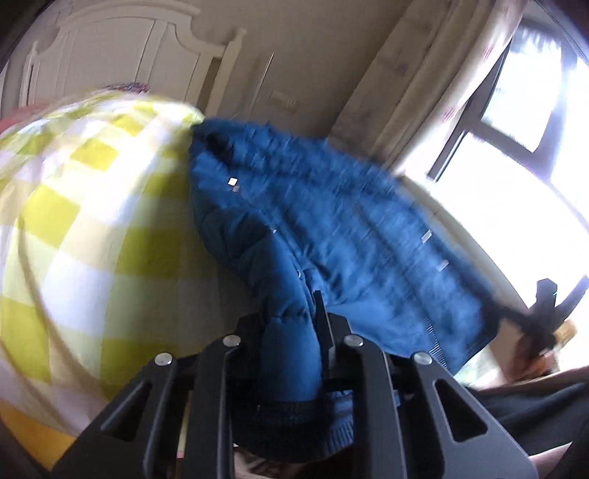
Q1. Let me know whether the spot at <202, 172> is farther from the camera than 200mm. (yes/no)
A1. yes

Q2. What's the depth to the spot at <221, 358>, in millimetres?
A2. 70mm

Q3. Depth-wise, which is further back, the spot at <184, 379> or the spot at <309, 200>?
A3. the spot at <309, 200>

